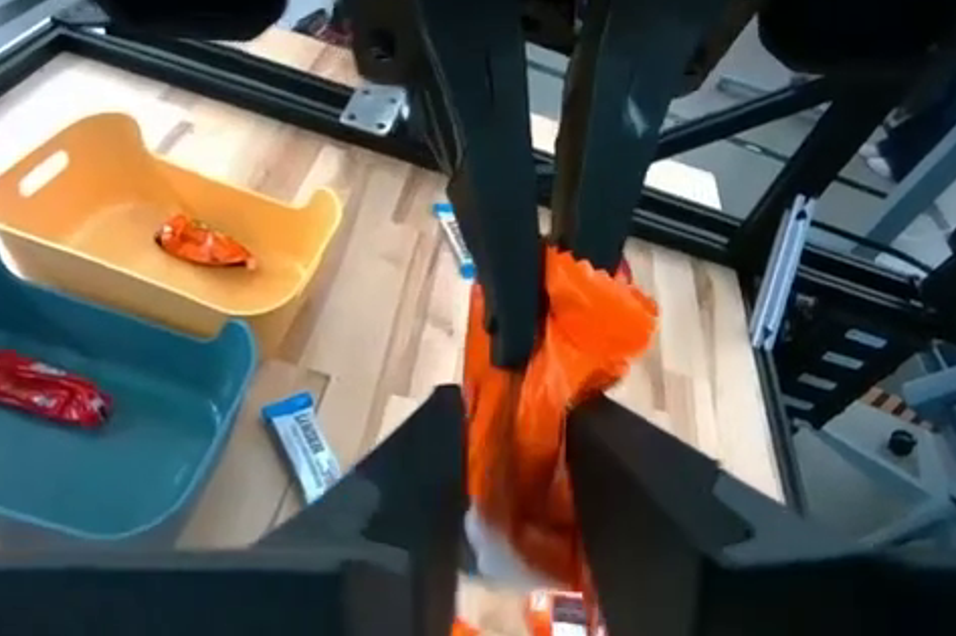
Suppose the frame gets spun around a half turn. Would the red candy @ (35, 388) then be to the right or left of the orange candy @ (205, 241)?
Right.

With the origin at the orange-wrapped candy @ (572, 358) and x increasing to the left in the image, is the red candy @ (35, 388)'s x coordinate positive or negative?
Positive.

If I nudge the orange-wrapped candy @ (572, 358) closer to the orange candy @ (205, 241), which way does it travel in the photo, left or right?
Left.

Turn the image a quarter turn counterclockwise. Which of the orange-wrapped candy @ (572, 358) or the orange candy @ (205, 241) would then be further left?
The orange candy.

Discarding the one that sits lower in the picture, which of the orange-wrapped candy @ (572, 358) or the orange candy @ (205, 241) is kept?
The orange candy.

